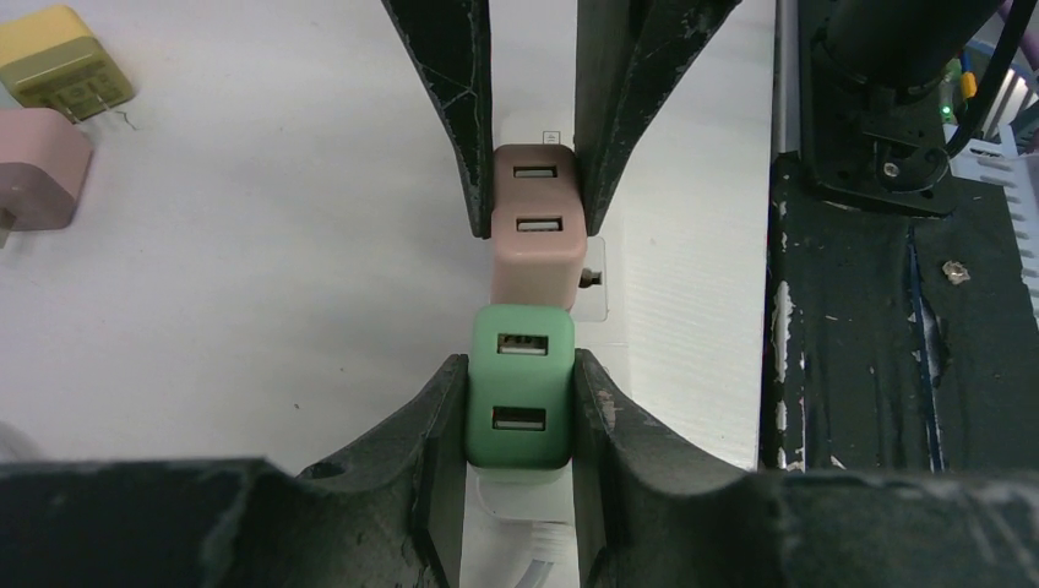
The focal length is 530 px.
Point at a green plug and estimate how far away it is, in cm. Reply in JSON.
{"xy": [520, 386], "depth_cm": 12.4}
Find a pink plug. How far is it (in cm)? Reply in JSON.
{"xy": [533, 239], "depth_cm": 13.7}
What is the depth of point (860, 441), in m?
0.203
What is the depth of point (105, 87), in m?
0.244
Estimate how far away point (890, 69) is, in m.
0.262
